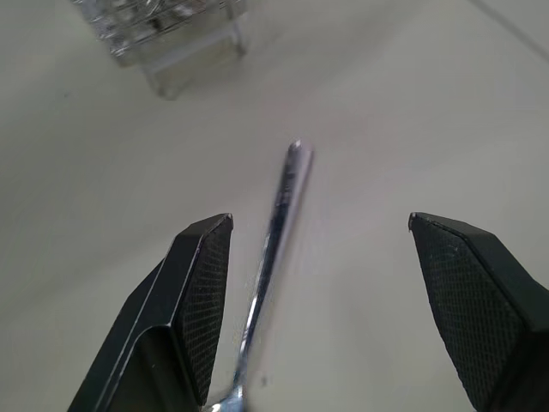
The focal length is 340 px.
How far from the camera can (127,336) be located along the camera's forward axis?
0.188 feet

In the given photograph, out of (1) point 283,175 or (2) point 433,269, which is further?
(1) point 283,175

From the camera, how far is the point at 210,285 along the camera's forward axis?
77mm

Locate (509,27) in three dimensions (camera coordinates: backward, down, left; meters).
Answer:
(-0.210, -0.112, -0.150)

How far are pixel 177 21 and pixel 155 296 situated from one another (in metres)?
0.166

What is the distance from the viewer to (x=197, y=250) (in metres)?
0.072

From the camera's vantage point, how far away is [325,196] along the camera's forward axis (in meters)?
0.177

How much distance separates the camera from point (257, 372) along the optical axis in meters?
0.149

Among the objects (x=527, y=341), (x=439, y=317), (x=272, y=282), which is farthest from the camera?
(x=272, y=282)

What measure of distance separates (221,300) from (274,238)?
8.6 centimetres

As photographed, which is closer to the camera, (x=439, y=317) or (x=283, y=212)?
(x=439, y=317)

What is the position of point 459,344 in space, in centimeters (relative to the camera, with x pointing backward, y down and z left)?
(-7.4, 3.1, -4.2)

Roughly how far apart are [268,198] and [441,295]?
0.110 meters

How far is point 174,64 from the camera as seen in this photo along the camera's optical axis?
0.714ft

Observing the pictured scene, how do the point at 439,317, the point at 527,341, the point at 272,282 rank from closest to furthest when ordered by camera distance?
the point at 527,341
the point at 439,317
the point at 272,282

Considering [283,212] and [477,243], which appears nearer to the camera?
[477,243]

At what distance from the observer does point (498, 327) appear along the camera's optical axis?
61 millimetres

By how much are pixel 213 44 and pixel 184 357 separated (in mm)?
203

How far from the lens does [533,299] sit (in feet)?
0.195

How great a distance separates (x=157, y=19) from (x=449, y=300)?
0.182 meters

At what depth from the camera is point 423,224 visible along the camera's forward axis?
94 millimetres

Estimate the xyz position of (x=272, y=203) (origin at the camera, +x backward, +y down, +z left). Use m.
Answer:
(-0.179, -0.001, -0.001)
